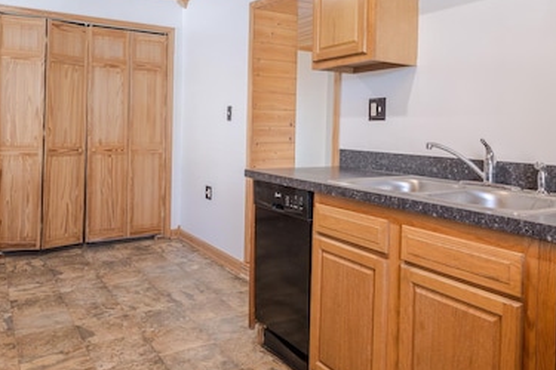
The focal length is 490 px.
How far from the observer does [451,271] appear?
1.52m

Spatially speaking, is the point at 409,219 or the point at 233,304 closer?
the point at 409,219

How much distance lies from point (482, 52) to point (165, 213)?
11.0 ft

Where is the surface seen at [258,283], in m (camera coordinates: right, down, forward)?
(-0.10, 0.50, 2.58)

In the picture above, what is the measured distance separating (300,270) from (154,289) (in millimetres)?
1480

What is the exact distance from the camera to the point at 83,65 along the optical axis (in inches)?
159

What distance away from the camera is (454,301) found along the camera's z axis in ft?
5.01

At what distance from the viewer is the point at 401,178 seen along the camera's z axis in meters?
2.23

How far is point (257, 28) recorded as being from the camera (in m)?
3.42

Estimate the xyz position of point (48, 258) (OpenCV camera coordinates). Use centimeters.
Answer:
(-189, 60, 397)

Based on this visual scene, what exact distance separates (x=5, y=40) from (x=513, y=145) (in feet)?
12.2

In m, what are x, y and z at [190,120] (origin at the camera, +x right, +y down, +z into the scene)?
(-0.82, -0.60, 4.44)

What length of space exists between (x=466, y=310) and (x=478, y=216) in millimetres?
291

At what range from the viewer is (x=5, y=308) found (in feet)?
9.65

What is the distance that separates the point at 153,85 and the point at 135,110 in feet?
0.95

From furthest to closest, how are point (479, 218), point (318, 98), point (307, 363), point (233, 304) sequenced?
point (318, 98) > point (233, 304) > point (307, 363) > point (479, 218)

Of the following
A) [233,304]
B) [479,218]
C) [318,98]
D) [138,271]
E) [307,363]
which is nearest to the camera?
[479,218]

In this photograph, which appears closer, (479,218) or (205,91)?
(479,218)

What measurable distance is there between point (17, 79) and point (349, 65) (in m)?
2.84

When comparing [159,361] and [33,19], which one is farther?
[33,19]

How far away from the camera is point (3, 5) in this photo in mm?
3668

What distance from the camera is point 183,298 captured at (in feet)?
10.5

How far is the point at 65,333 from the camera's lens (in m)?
2.64
